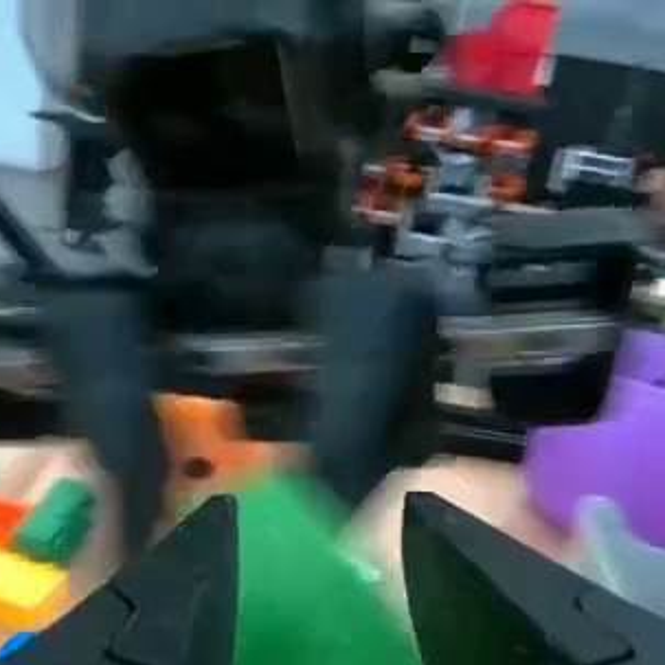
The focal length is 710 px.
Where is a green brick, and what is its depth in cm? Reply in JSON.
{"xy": [49, 538], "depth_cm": 38.1}
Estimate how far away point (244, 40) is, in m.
0.152
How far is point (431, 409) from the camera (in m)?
0.170
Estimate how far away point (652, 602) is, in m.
0.420
